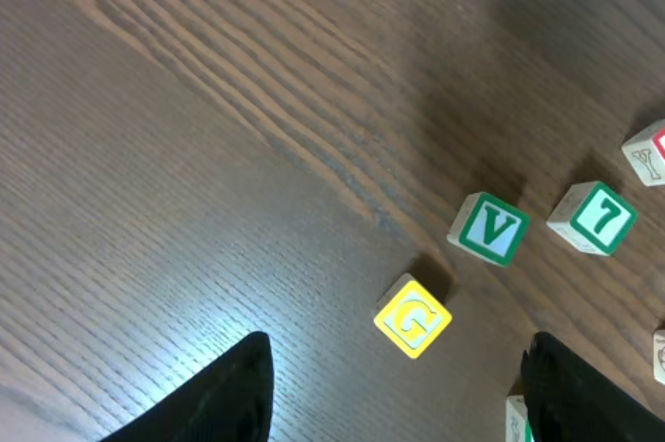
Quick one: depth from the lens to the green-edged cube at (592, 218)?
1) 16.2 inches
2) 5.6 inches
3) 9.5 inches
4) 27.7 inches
3
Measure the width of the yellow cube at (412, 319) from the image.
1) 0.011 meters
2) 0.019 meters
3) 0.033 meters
3
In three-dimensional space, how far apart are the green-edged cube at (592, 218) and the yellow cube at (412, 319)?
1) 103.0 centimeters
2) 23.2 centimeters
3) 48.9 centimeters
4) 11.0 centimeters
4
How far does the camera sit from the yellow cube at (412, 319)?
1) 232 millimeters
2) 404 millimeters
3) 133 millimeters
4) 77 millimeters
1
